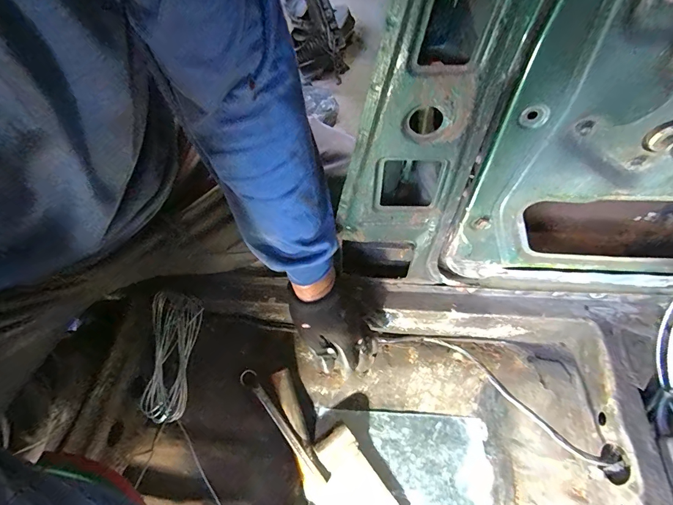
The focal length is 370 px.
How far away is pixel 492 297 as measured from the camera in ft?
1.93

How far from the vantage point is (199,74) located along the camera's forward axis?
0.30 m

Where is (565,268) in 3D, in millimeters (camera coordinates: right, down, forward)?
(320, 22, 515)

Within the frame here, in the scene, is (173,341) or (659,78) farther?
(173,341)

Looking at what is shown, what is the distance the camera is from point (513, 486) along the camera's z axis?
556mm

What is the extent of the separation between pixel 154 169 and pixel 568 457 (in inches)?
26.20

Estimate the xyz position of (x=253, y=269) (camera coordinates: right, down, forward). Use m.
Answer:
(-0.137, 0.028, 0.612)

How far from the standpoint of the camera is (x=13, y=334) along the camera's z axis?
32.0cm

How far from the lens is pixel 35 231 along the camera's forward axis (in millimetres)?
252

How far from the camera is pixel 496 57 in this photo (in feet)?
0.89

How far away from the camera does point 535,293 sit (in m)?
0.58

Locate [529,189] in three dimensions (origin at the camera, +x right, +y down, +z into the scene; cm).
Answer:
(19.7, -6.5, 37.7)

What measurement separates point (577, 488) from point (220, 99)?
67.4cm

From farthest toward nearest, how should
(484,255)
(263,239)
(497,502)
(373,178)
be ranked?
1. (497,502)
2. (484,255)
3. (263,239)
4. (373,178)

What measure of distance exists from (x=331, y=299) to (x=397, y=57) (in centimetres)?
31.1

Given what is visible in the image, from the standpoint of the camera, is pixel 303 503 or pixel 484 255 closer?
pixel 484 255

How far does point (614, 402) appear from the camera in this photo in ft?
1.64

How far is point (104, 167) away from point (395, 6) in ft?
0.77

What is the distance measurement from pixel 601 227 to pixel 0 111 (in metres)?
0.71

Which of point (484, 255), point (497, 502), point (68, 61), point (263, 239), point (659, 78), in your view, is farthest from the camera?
point (497, 502)

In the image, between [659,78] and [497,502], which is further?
[497,502]

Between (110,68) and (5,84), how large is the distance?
6.3cm

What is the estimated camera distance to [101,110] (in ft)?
0.82
